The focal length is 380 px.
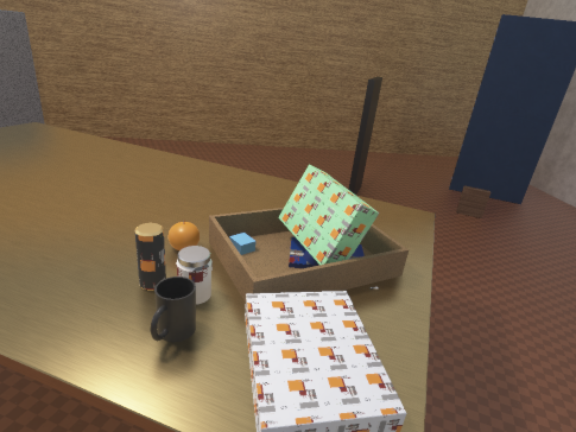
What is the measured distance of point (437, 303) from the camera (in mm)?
1855

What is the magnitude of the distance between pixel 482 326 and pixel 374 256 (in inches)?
47.24

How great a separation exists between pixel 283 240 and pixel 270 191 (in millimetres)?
357

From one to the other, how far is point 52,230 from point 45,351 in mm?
434

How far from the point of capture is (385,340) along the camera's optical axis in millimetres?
717

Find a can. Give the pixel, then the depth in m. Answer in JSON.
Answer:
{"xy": [150, 254], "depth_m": 0.746}

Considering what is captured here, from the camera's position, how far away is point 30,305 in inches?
28.14

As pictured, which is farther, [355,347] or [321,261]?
[321,261]

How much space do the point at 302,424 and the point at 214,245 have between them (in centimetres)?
53.7

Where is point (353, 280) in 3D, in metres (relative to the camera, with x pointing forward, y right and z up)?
(0.852, 0.149, -0.148)

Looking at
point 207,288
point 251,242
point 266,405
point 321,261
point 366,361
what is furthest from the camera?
point 251,242

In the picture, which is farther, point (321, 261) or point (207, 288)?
point (321, 261)

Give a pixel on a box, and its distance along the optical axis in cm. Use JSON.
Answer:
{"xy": [327, 217], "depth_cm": 86.0}

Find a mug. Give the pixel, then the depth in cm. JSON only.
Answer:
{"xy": [173, 311], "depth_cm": 63.6}

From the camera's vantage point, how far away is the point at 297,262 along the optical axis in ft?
2.973

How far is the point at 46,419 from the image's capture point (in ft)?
3.758

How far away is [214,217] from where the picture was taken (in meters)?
0.950

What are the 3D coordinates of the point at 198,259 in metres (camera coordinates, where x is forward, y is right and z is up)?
(0.720, -0.168, -0.083)

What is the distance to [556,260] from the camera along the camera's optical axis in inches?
94.40

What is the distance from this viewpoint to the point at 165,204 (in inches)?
45.85
